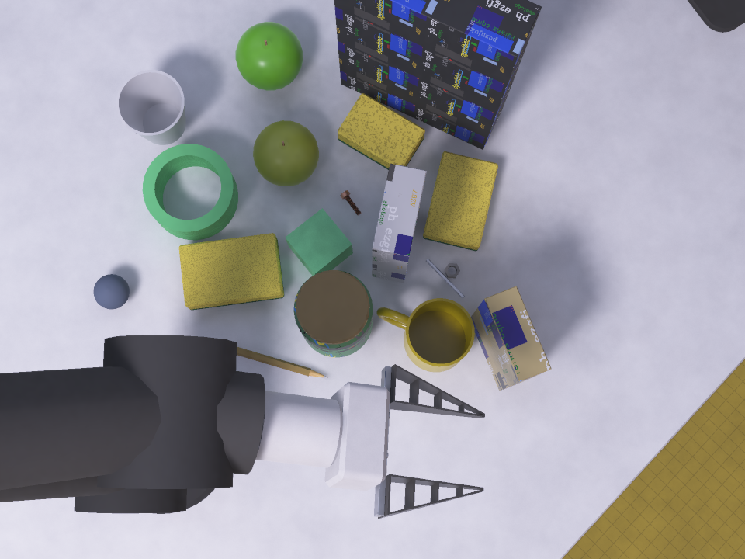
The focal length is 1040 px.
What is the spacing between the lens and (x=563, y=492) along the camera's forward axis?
118.4 centimetres

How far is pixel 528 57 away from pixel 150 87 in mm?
454

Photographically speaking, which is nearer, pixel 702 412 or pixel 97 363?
pixel 97 363

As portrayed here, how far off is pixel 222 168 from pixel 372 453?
46.9 cm

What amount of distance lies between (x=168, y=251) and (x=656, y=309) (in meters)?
0.575

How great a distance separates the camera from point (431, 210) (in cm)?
121.0

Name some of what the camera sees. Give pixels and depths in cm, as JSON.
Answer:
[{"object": "box", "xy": [509, 339], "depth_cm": 104.6}]

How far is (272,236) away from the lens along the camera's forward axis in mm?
1201

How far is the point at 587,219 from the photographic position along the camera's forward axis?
123.6cm

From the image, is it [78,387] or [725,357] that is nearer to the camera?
[78,387]

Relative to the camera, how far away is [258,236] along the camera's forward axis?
120.1cm

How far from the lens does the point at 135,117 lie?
1.227 meters

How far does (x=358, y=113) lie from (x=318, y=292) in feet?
0.828

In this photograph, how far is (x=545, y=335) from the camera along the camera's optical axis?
1213mm

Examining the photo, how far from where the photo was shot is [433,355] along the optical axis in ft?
3.954

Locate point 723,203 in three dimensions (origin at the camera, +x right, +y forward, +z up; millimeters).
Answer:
(417, 1239, 90)

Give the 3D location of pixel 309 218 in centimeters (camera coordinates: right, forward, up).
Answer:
(-7.1, 118.0, 6.9)

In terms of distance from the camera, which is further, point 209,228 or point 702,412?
point 702,412
